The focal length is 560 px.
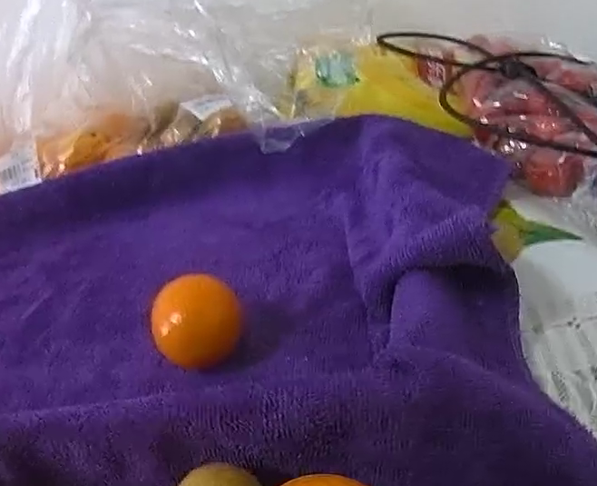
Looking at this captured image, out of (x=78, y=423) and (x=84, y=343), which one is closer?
(x=78, y=423)

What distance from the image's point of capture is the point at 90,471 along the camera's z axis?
13.6 centimetres

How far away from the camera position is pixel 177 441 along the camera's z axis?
0.130 meters

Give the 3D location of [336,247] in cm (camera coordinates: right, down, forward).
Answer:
(1.6, 0.2, 24.1)

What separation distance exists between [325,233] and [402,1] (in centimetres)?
27.5

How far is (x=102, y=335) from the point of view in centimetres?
22.1

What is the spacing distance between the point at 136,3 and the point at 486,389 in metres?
0.292

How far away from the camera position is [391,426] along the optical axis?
0.119 meters

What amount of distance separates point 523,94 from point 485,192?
0.288 ft

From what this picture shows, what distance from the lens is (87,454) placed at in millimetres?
135

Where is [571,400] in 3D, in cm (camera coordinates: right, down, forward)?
(8.5, 4.5, 15.4)

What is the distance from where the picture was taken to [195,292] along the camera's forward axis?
0.184m

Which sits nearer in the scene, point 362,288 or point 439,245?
point 439,245

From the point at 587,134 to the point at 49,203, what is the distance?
30.3cm

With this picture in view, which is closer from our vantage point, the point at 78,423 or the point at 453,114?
the point at 78,423

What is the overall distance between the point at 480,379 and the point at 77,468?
10.9 centimetres

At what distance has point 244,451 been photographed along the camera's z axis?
12.7cm

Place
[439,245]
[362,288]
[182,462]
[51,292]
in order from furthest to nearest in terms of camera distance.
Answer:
[51,292]
[362,288]
[439,245]
[182,462]

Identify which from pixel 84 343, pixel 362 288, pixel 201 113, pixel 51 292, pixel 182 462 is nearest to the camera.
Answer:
pixel 182 462

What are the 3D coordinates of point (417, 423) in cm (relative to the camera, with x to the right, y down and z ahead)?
(2.7, 4.0, 11.8)

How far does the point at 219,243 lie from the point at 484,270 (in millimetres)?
144

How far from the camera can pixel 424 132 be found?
27.7cm

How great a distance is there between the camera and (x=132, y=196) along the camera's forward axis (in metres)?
0.316
